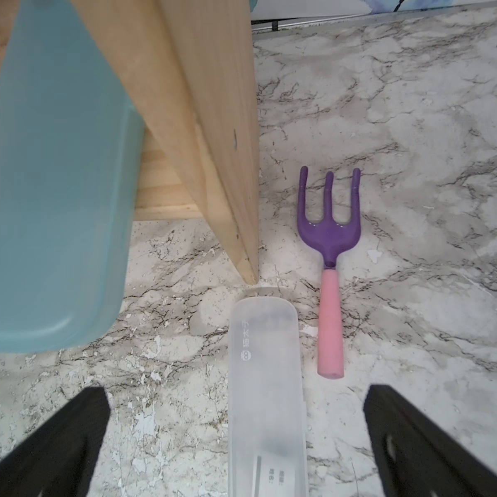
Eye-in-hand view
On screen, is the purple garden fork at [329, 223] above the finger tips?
Yes.
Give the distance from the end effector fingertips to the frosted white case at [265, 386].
202 mm.
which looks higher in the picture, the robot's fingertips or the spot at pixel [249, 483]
The robot's fingertips.
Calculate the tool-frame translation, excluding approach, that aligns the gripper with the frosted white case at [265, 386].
Right 31 mm; down 152 mm.
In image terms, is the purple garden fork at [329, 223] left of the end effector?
No.
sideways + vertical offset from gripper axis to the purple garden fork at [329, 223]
Right 111 mm; down 34 mm.
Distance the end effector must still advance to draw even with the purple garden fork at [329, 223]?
240 mm.
